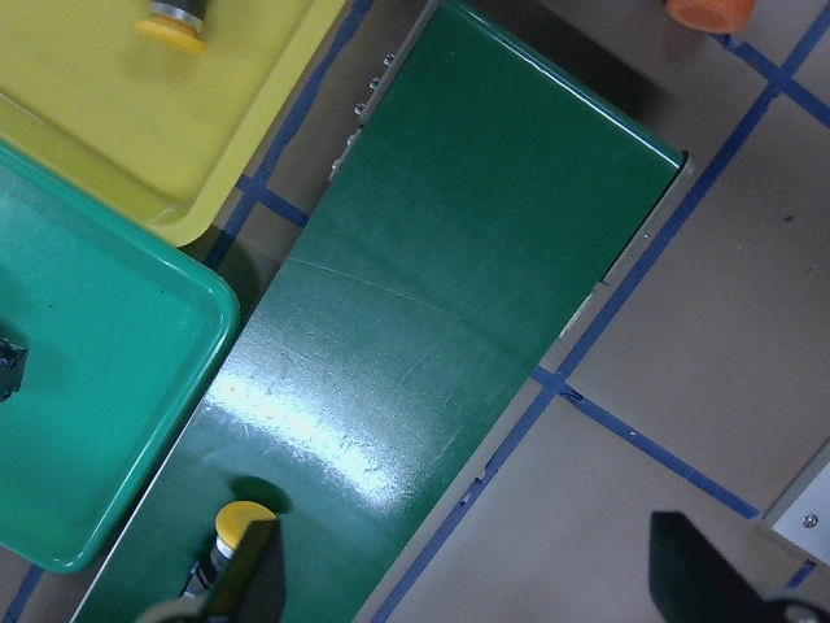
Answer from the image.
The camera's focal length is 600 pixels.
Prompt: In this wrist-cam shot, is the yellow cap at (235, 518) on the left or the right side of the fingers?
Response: Hmm, left.

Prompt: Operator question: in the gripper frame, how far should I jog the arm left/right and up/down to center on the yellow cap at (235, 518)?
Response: It's 119 mm to the left and 84 mm down in the gripper's frame.

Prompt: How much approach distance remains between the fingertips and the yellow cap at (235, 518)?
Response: The yellow cap at (235, 518): 183 mm.

